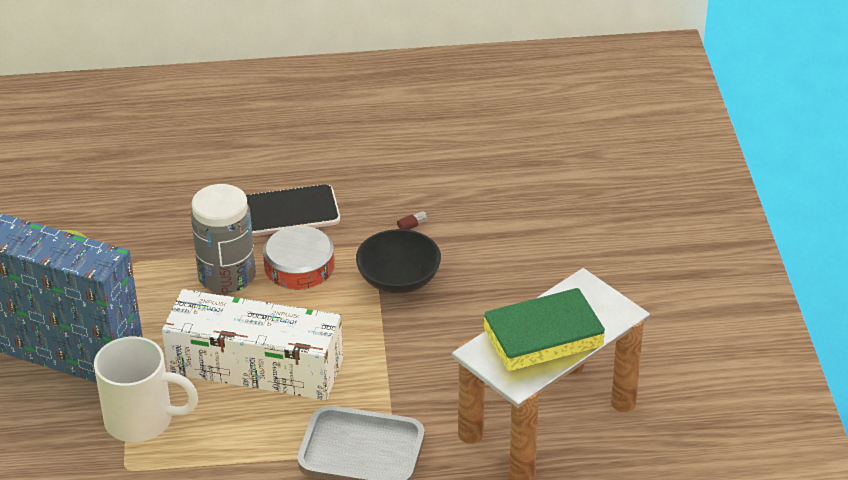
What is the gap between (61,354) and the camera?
2.132 meters

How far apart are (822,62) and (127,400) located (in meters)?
2.098

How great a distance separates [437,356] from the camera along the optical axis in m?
2.169

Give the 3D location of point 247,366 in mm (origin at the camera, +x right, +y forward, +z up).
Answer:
(-198, 2110, -142)

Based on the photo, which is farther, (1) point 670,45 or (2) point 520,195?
(1) point 670,45

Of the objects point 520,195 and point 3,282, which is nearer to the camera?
point 3,282

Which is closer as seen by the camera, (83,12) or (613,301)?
(613,301)

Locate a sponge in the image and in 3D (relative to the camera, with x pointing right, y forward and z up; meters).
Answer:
[543, 329], at (0.125, 1.975, -0.094)

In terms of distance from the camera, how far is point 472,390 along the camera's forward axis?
6.601ft

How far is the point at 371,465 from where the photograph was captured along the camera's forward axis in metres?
2.038

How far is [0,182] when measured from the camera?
2415mm

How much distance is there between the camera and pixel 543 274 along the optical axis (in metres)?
2.273

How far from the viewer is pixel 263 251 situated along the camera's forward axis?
226.0 centimetres

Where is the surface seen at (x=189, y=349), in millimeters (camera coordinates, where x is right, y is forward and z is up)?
(-263, 2115, -123)

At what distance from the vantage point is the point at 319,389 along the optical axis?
210.6 centimetres

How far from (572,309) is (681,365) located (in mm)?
220

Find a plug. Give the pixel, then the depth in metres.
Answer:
(411,221), 2.332 metres

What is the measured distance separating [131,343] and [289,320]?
0.177 m

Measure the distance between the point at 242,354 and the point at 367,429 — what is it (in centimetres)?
16.3
